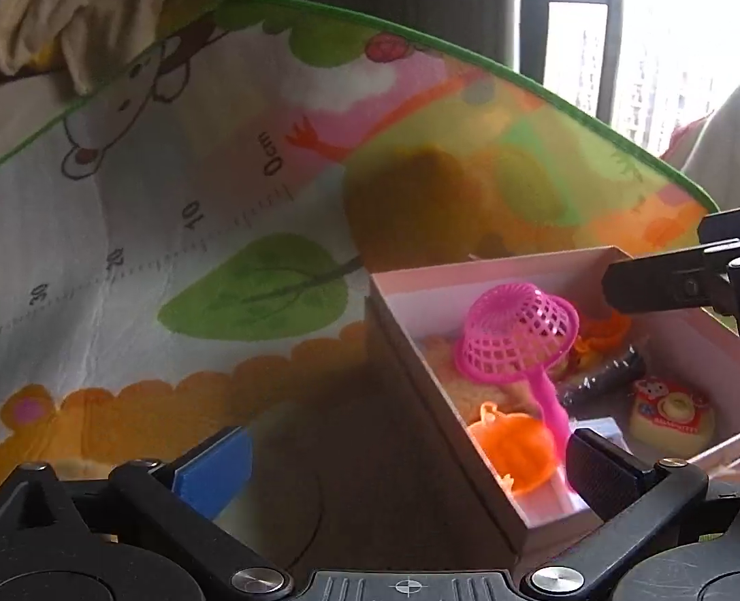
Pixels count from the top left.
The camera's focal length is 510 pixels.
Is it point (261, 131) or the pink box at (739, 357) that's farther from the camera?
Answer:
point (261, 131)
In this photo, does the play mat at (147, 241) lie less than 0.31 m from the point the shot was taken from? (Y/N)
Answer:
N
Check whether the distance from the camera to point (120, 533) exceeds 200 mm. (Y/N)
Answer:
N
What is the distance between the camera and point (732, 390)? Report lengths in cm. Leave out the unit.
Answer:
25.0
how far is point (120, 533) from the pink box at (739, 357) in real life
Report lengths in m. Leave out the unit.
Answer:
0.316
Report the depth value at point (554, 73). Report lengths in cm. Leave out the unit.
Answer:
284.5
